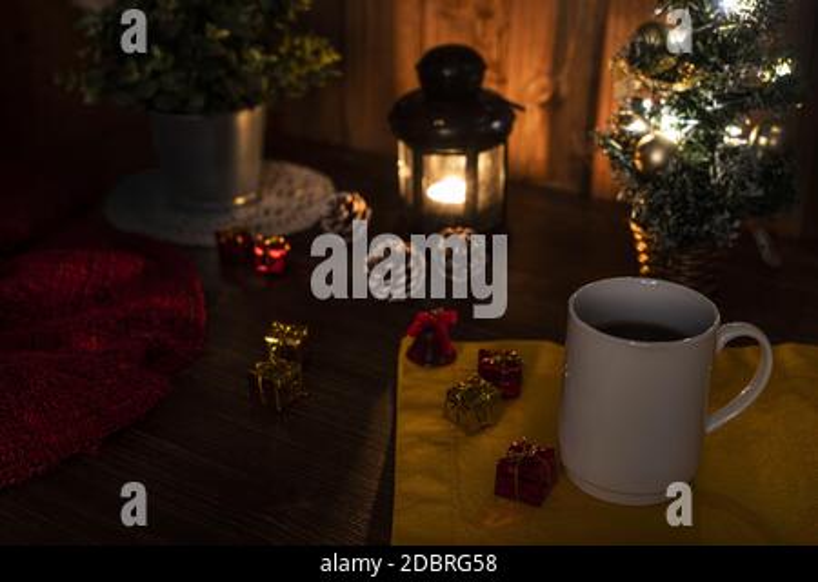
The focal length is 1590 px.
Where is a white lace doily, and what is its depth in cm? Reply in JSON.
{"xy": [199, 228], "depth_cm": 136.8}
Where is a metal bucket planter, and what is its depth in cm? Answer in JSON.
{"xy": [211, 157], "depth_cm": 136.9}
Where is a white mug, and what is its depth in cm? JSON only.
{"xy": [644, 388], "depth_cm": 94.2}
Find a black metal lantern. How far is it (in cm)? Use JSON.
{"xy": [453, 144], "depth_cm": 128.8}
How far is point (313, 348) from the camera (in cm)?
117.6
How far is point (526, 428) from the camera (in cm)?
105.6
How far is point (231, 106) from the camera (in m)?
1.362
